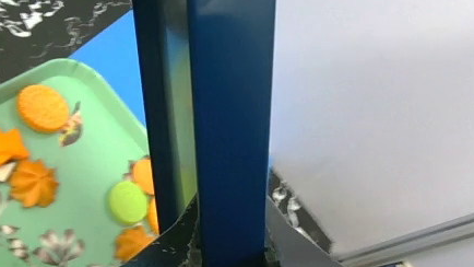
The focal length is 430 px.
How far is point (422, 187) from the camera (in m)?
0.662
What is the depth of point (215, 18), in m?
0.068
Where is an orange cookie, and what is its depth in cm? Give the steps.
Pixel: (43, 107)
Edge pixels: (18, 108), (68, 108)
Size in the image = 68 - 18 = 50 px
True size ≈ 4.6 cm
Distance = focal length · true size / size in the image = 430 · 4.6 / 50 = 39.6 cm
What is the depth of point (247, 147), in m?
0.081
